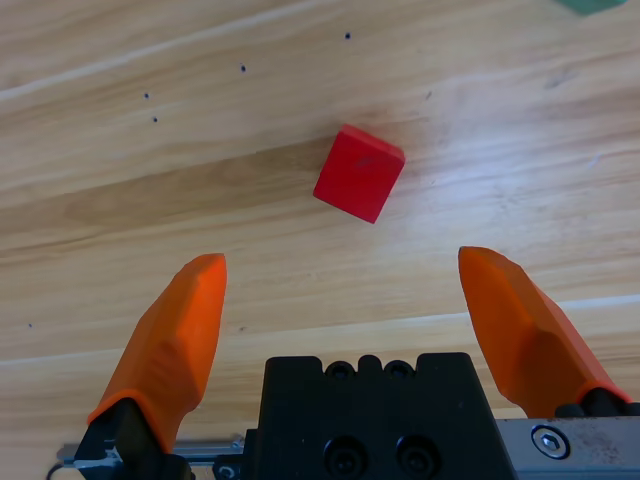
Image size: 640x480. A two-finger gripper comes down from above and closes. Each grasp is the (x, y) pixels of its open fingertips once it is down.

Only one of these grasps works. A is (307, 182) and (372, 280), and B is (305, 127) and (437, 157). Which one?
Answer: B

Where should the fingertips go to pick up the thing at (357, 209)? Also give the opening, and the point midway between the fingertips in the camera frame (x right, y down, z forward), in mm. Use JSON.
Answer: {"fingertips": [[314, 147], [406, 188]], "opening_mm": 62, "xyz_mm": [26, -46, 244]}

